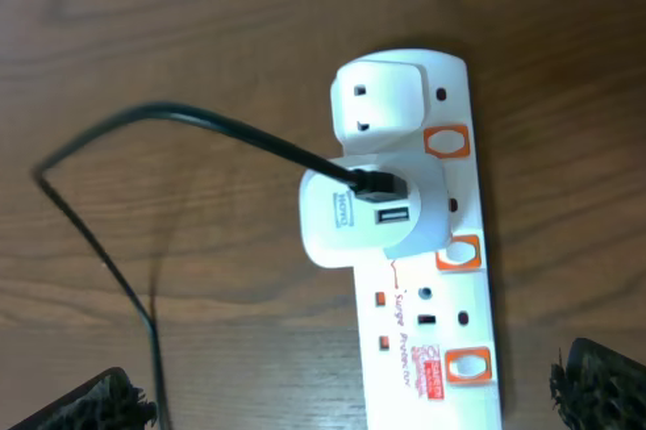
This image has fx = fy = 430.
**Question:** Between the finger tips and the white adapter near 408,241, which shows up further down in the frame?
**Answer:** the finger tips

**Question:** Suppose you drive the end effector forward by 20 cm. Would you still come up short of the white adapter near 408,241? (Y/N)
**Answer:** N

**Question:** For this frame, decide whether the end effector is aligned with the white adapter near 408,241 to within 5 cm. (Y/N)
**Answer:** Y

